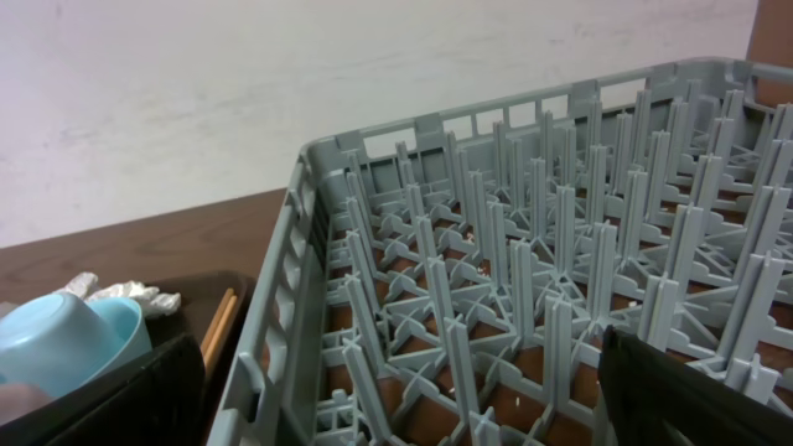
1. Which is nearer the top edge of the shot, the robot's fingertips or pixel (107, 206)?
pixel (107, 206)
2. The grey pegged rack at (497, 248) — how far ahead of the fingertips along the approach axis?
197 mm
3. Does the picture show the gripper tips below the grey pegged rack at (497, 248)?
yes
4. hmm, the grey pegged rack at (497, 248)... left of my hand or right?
right
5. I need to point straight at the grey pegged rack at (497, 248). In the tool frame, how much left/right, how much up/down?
right by 78 mm, down by 74 mm
